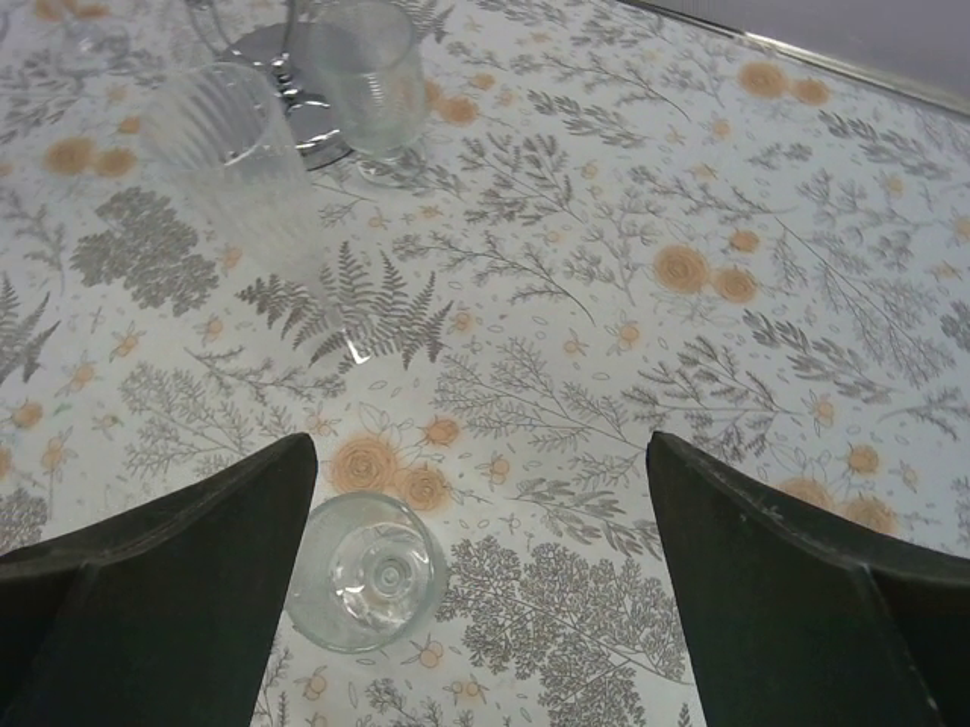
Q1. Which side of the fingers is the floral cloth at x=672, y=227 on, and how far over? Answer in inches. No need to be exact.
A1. right: 6 in

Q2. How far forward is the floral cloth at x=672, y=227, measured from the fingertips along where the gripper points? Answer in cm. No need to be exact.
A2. 29 cm

